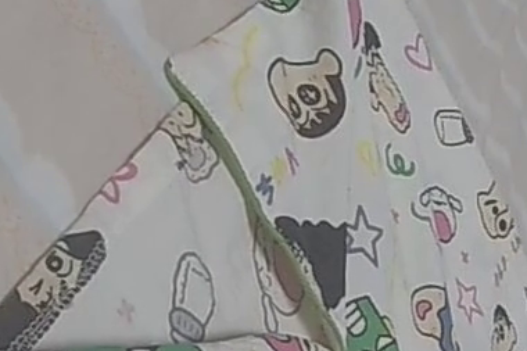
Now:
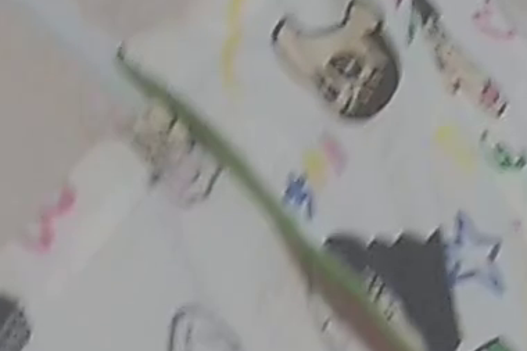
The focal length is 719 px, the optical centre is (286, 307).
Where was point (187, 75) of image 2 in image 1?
[208, 91]
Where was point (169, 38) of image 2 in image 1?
[200, 61]
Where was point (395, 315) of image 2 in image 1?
[307, 272]
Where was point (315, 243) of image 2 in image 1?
[268, 219]
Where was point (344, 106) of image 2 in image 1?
[302, 124]
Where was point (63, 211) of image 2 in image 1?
[127, 179]
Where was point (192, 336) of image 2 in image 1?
[188, 269]
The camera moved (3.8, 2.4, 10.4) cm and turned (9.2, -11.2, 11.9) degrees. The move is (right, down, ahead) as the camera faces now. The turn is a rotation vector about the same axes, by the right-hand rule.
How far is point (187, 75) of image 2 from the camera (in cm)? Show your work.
Match in image 1: (208, 91)
Lens distortion: too large to triangulate
Depth ≈ 18.4 cm
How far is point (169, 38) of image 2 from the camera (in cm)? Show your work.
Match in image 1: (200, 61)
Lens distortion: too large to triangulate
Depth ≈ 18.8 cm
